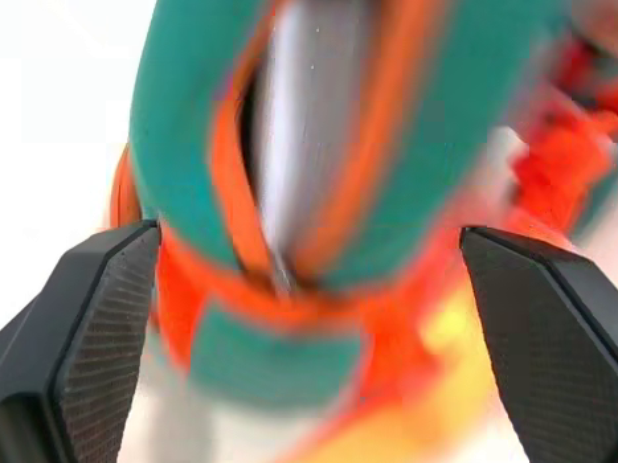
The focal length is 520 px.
**What's the camera's distance to the surface at (510, 248)? Answer in centimetres. Round it. Digits only.**
9

**I need the actual distance from the surface at (510, 248) to the surface at (146, 275), not the on-screen one. Answer in centimetres. Round it. Digits only.**
6

**Can you tell how far the surface at (494, 330) is from the camera? Answer in centimetres. Round it. Digits only.**
9

